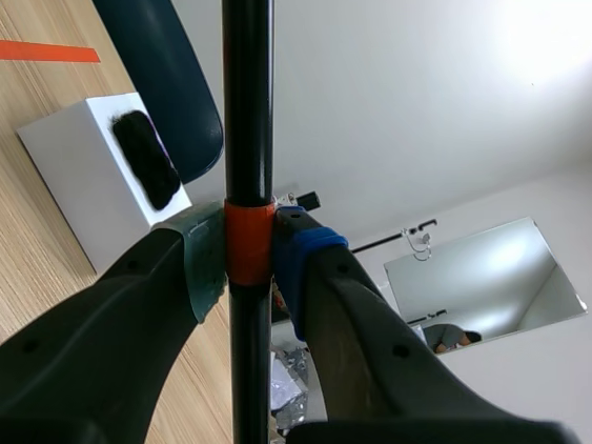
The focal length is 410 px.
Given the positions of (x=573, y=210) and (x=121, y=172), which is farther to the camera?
(x=573, y=210)

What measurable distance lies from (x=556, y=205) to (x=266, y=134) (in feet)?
9.41

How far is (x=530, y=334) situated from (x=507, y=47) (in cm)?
162.6

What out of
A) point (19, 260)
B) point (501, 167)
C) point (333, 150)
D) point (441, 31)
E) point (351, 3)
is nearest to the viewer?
point (19, 260)

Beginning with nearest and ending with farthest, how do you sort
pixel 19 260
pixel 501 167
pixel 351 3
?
pixel 19 260, pixel 351 3, pixel 501 167

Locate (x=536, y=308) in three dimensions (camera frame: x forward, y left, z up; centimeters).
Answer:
(247.8, -143.7, -51.8)

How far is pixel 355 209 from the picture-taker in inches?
94.50

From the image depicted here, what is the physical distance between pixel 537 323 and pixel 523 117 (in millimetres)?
1251

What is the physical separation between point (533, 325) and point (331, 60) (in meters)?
2.00

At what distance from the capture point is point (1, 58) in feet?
1.24

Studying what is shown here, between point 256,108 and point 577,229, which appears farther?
point 577,229

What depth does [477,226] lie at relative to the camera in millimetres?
2568

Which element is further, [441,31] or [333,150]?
[333,150]

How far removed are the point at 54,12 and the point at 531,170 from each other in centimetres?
255.9

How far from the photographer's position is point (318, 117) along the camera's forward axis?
178.6 centimetres

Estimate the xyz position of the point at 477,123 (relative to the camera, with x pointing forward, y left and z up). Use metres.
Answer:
(1.997, -0.886, 0.480)

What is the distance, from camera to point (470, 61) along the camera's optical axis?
1.68 meters

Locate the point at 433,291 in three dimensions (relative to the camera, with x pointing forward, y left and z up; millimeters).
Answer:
(2597, -859, -436)

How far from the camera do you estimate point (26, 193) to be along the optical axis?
14.11 inches

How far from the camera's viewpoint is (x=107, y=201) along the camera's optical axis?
14.96 inches

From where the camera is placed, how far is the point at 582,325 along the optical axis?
7.732ft

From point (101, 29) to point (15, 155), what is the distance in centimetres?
30.7

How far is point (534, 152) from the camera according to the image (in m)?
2.27
